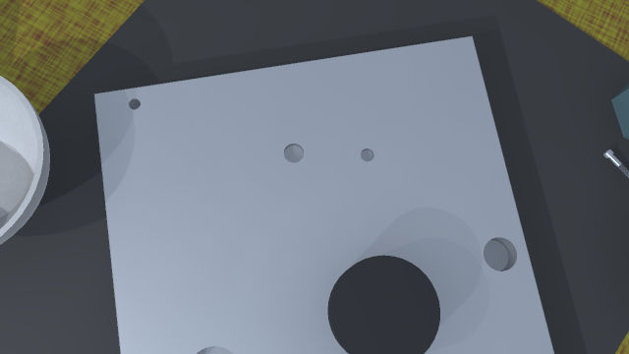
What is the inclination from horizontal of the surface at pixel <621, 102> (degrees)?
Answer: 90°
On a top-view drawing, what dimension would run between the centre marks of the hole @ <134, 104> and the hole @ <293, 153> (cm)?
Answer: 8.6cm
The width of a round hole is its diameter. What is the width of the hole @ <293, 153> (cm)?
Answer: 1.0cm
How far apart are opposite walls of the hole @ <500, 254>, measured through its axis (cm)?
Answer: 1.7cm
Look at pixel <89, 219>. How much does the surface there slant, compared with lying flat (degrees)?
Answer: 0°
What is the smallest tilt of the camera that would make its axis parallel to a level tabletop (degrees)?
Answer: 77°
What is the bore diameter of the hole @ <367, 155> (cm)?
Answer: 0.7cm
